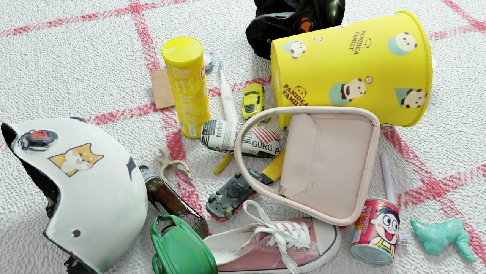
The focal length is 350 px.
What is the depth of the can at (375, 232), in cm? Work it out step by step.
Edge pixels: (383, 199), (369, 264)
True span parallel to the image plane ≈ 11.0 cm
Apparent span = √((383 − 369)² + (264 − 199)²) = 66 px
Distance = focal length × true span ÷ apparent span = 350 × 11.0 ÷ 66 = 58.3 cm
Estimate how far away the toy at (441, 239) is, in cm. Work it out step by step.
Edge pixels: (410, 219), (475, 261)
True span parallel to the image plane ≈ 13.1 cm
Apparent span = √((475 − 410)² + (261 − 219)²) = 77 px
Distance = focal length × true span ÷ apparent span = 350 × 13.1 ÷ 77 = 59.5 cm
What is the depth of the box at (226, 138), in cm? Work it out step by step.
Edge pixels: (200, 132), (279, 145)
True span parallel to the image plane ≈ 15.8 cm
Apparent span = √((279 − 200)² + (145 − 132)²) = 80 px
Distance = focal length × true span ÷ apparent span = 350 × 15.8 ÷ 80 = 69.1 cm
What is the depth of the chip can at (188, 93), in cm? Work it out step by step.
Edge pixels: (173, 38), (198, 138)
True span parallel to the image plane ≈ 19.8 cm
Apparent span = √((198 − 173)² + (138 − 38)²) = 103 px
Distance = focal length × true span ÷ apparent span = 350 × 19.8 ÷ 103 = 67.3 cm
